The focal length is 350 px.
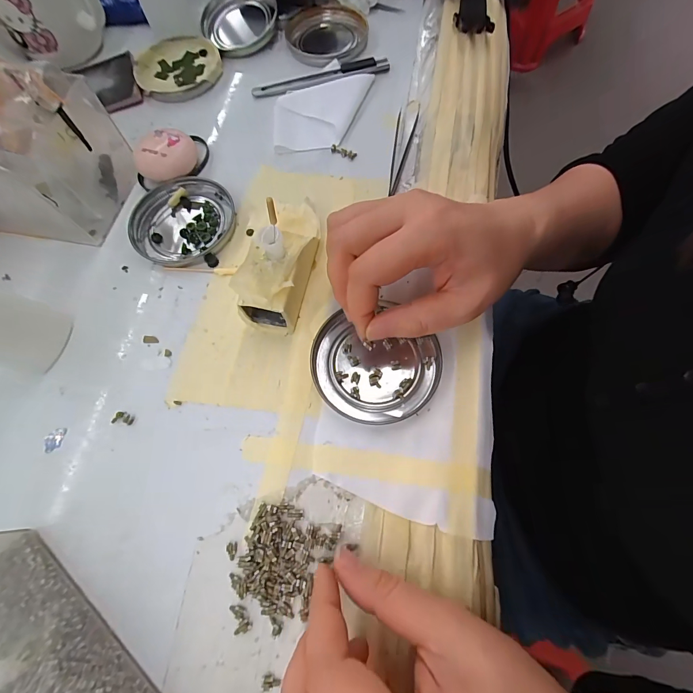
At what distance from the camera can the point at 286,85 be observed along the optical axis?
0.315 metres

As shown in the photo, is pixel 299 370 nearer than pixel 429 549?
No

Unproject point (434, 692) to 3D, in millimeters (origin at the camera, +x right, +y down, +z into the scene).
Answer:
(32, 126, 126)

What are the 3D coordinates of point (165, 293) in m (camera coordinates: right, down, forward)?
(-0.131, -0.038, 0.252)

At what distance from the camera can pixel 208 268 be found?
0.254 metres

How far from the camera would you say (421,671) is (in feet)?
0.450

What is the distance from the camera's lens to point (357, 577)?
6.26 inches

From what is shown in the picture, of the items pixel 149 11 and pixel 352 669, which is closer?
pixel 352 669

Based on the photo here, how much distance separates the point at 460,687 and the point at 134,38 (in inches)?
22.64

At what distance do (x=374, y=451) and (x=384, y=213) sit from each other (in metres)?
0.134

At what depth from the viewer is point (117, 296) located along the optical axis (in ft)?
0.832

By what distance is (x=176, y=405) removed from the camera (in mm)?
221

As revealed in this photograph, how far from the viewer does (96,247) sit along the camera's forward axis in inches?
10.59

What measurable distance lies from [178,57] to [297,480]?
418 mm

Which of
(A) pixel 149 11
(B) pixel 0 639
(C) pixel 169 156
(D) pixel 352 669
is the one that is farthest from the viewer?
(A) pixel 149 11

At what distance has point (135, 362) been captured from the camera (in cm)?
23.3

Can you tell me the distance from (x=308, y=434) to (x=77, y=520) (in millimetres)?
140

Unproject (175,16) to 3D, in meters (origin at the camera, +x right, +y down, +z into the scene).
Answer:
(-0.168, -0.324, 0.341)

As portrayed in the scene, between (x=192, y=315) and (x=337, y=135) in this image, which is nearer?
(x=192, y=315)

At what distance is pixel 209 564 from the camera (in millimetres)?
189

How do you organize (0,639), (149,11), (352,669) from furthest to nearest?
(149,11), (0,639), (352,669)

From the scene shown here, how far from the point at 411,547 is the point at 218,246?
0.774 feet

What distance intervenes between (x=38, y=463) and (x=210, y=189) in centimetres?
22.5
